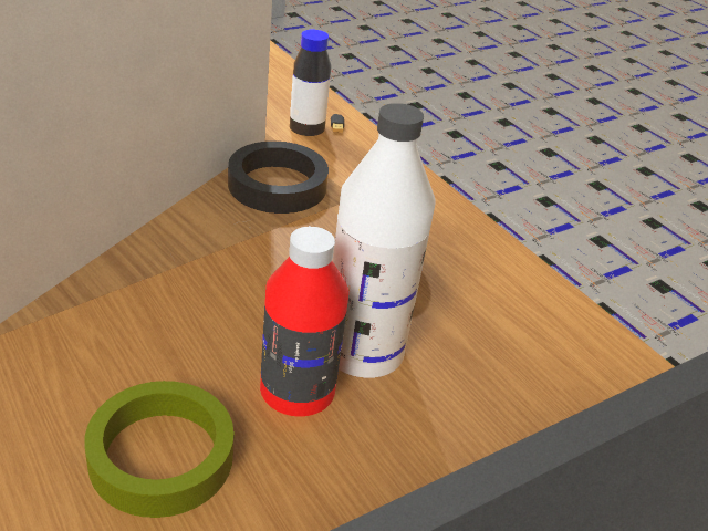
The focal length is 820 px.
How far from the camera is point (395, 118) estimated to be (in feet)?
1.79

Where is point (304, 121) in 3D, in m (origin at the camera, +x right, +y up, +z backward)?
(-0.057, 0.166, -0.945)

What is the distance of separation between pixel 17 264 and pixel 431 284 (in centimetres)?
36.0

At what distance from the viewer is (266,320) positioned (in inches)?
22.93

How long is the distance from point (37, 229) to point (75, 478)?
213mm

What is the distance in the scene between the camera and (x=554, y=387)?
67.3 centimetres

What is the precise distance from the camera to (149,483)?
1.723 ft

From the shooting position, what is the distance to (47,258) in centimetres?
67.8

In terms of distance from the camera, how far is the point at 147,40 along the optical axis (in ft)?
2.25

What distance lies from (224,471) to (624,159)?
2324 mm

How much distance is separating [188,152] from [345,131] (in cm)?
23.4

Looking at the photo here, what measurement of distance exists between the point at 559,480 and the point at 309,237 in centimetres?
23.6

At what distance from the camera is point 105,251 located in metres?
0.75

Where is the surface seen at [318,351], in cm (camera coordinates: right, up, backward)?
(-2.5, -6.0, -57.8)

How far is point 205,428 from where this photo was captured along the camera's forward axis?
59.4 centimetres

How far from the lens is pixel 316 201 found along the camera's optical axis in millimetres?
843

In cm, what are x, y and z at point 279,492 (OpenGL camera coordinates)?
(-5.1, -15.5, -56.1)
